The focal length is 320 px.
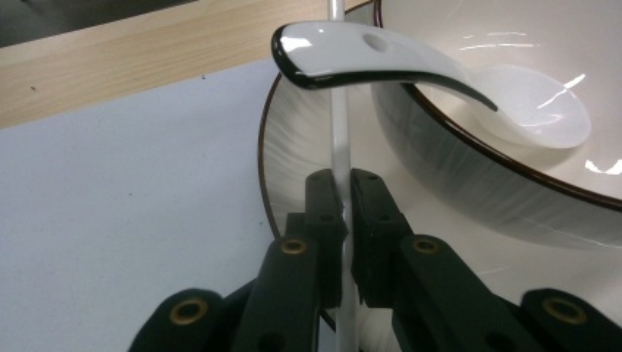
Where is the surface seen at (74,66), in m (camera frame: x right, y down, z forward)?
(-0.158, -0.073, 0.210)

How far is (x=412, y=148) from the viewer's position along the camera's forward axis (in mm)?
86

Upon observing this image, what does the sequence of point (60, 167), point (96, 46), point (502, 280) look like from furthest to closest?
1. point (96, 46)
2. point (60, 167)
3. point (502, 280)

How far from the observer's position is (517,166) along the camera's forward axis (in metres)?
0.064

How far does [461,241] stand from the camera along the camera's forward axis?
0.123 meters

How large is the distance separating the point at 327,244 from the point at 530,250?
3.71 inches

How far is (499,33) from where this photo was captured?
12.8 cm

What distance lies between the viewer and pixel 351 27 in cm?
6.9

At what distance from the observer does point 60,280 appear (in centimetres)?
12.5

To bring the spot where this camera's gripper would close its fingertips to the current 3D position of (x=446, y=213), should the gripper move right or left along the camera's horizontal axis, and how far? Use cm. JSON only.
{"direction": "right", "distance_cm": 4.5}

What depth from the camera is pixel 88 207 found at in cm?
13.9

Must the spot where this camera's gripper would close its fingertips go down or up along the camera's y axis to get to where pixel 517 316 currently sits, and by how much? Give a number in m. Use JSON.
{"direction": "down", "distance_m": 0.018}

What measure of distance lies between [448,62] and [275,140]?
65mm

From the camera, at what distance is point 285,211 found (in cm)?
11.0

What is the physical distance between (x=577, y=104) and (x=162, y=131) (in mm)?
183

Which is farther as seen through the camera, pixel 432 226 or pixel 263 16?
pixel 263 16

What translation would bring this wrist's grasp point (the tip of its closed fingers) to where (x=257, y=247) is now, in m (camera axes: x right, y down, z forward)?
(-0.032, 0.022, 0.017)

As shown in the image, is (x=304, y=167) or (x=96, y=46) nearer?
(x=304, y=167)

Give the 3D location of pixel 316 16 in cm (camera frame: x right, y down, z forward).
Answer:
(0.3, -11.6, 23.2)

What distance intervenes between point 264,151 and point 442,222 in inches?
2.95

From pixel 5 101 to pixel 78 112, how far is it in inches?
3.04

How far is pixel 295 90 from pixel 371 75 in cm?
7.7

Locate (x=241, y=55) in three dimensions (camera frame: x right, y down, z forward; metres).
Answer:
(-0.047, -0.082, 0.215)

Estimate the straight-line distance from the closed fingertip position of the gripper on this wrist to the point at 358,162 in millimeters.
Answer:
33

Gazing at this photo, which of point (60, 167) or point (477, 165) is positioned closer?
point (477, 165)

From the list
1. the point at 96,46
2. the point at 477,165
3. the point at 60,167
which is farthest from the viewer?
the point at 96,46

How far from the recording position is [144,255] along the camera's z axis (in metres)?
0.130
